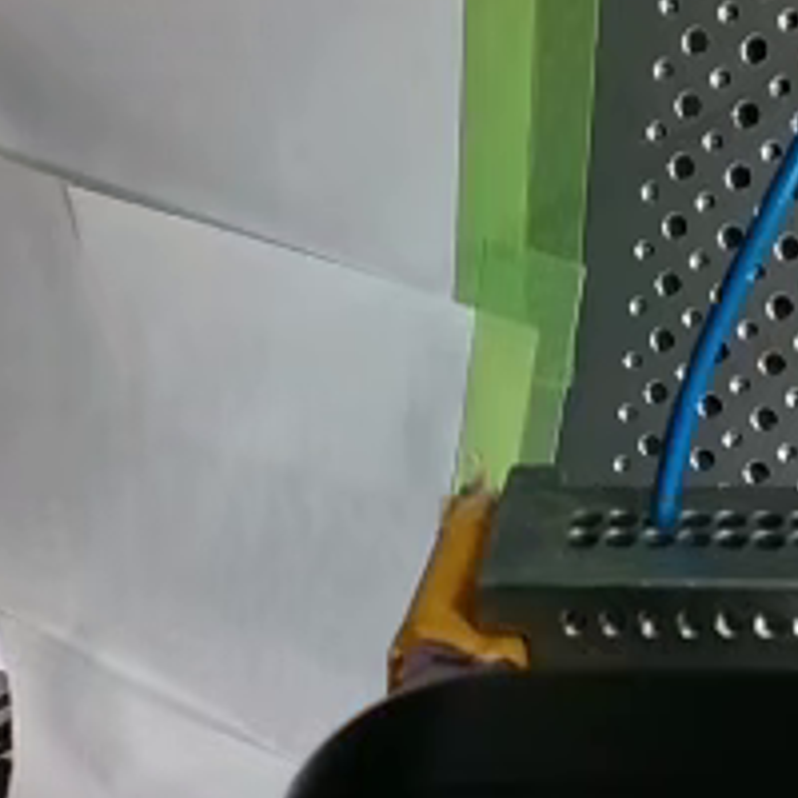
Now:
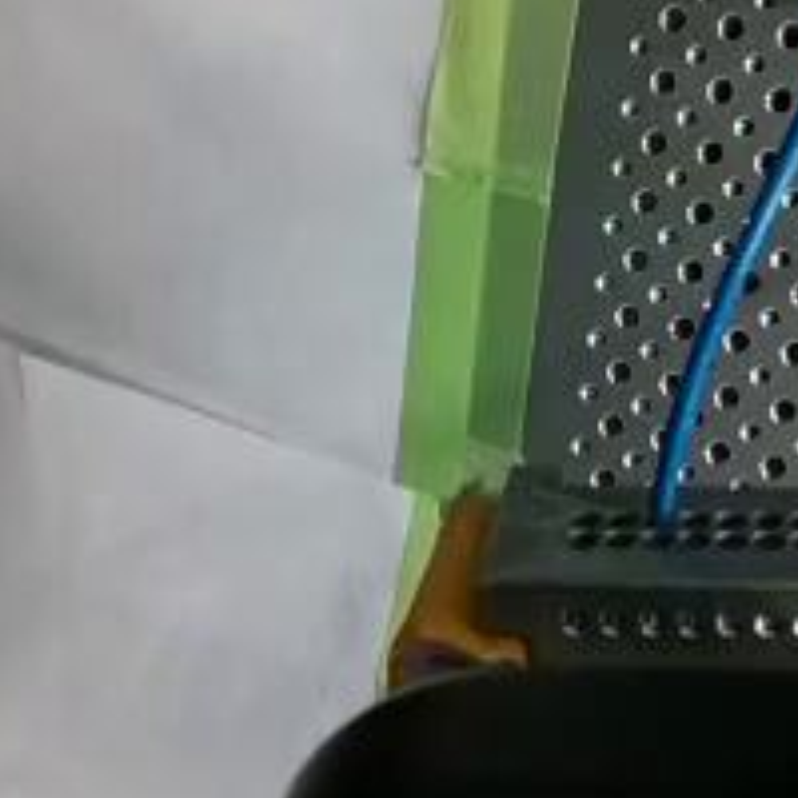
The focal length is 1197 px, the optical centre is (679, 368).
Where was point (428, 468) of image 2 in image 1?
[489, 285]
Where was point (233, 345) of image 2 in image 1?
[281, 165]
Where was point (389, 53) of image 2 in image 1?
out of view
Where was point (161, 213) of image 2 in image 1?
[197, 29]
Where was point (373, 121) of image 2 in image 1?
out of view
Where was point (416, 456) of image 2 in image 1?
[475, 274]
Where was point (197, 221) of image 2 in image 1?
[234, 35]
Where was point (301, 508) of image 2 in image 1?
[362, 333]
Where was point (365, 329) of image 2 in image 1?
[414, 138]
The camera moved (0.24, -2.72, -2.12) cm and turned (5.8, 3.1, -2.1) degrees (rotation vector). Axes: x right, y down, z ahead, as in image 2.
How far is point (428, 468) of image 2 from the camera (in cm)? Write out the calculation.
In image 1: (489, 285)
Lens distortion: small
Corrected for the turn = (489, 285) rotated by (-5.8, -3.1, 2.1) degrees = (423, 398)
Shift in y = 398 - 468 = -70 px
Pixels from centre = 398 - 368 = 30 px
Depth = (focal length * move down - pixels from centre * move ahead) / shift = (1197 * (-2.72) - 30 * (-2.12)) / (-70) = (-3255.84 - (-63.6)) / (-70) = -3192.24 / (-70) = 45.6 cm
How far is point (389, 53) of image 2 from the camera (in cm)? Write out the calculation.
In image 1: out of view, so can't triangulate
Estimated depth: about 42.9 cm
